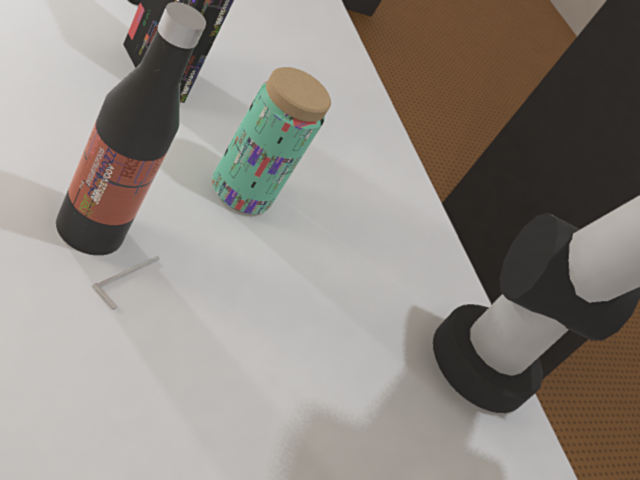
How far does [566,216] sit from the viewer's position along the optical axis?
2.261 m

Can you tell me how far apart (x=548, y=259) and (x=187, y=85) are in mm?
425

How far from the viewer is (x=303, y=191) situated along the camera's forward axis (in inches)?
36.46

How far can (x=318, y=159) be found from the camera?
0.981 m

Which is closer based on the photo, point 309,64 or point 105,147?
point 105,147

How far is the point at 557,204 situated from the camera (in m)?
2.292

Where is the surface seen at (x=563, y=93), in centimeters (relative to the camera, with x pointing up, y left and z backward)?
(39.9, -66.3, -231.5)

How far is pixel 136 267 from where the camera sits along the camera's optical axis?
733mm

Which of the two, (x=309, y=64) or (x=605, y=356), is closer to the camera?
(x=309, y=64)

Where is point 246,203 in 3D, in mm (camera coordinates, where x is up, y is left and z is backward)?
(36, 72, -838)

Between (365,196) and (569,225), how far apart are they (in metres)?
0.282

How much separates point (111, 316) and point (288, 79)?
0.884 feet

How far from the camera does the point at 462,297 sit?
93.4cm

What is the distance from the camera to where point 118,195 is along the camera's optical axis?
0.678 metres

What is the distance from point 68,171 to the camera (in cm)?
77.7

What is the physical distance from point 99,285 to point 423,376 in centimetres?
31.9

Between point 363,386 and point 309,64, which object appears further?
point 309,64
